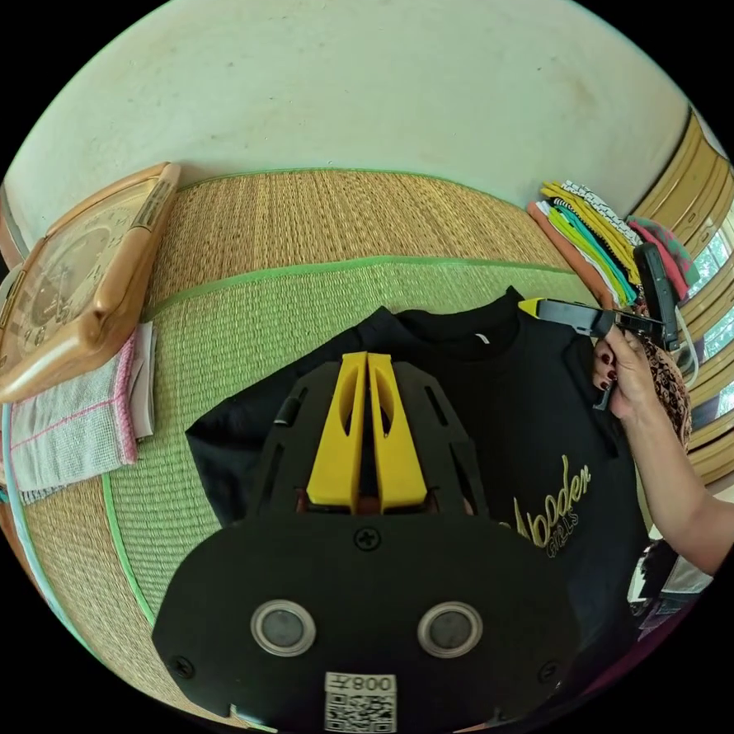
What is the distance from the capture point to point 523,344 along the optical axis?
32.6 cm

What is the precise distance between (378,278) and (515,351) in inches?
9.31

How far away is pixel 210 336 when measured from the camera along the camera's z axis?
237mm

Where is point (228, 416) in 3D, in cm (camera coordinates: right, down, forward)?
(-13.5, 4.9, 19.9)

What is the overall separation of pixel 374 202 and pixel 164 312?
42.8 cm

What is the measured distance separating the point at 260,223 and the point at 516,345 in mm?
468

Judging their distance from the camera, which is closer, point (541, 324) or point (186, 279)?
point (186, 279)

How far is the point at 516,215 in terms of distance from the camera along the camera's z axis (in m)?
0.602

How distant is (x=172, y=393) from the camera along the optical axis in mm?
202

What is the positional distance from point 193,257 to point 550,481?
0.628 metres

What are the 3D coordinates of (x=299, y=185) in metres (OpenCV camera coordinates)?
(-0.143, -0.382, 0.388)

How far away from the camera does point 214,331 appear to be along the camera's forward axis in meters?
0.240

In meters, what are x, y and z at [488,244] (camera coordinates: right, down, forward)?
(0.280, -0.281, 0.446)

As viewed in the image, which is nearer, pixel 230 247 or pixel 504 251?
pixel 230 247

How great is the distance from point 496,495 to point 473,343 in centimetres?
20.2

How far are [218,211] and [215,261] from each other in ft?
0.483

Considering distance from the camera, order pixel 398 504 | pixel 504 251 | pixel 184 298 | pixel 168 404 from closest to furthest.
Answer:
pixel 398 504 → pixel 168 404 → pixel 184 298 → pixel 504 251

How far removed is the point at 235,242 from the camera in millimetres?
297

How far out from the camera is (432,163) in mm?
490

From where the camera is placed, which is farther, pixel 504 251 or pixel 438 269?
pixel 504 251

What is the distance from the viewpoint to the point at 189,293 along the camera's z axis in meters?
0.249

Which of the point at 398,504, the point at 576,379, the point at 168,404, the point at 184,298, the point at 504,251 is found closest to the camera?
the point at 398,504

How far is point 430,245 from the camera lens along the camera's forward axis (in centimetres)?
38.5
